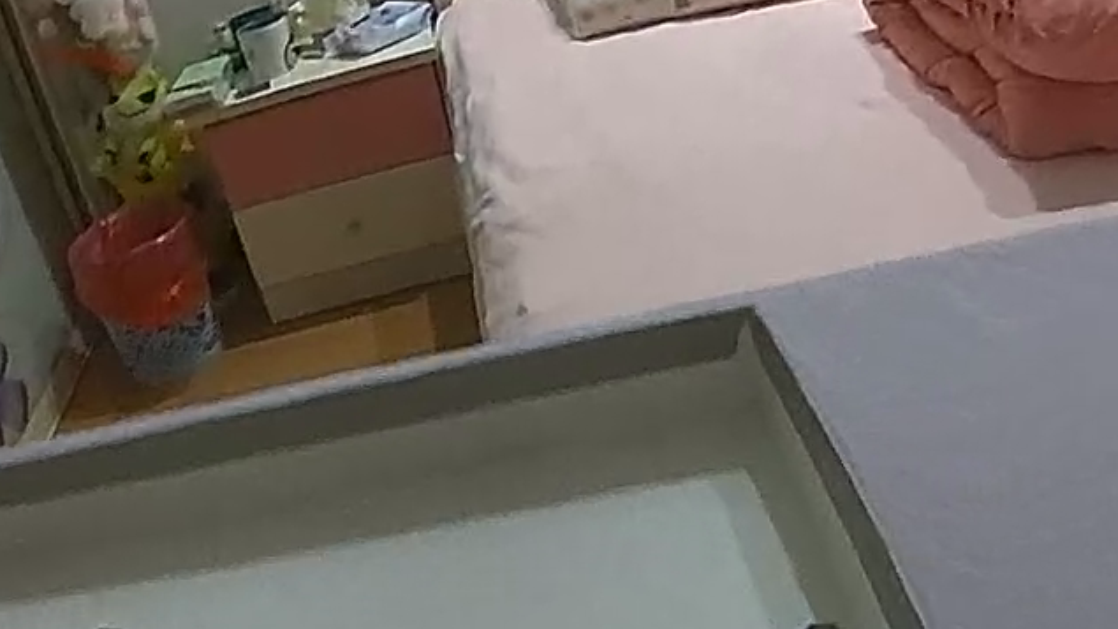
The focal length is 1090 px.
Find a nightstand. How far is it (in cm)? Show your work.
Pixel: (331, 162)
Opposite edges: (306, 59), (369, 299)
Apparent size = √((369 - 306)² + (299 - 59)²) = 248 px
Real size ≈ 46.3 cm
Distance from the camera = focal length · real size / apparent size = 1090 · 46.3 / 248 = 203.5 cm
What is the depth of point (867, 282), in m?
0.34
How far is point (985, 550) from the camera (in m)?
0.23
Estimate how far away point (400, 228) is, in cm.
196.0
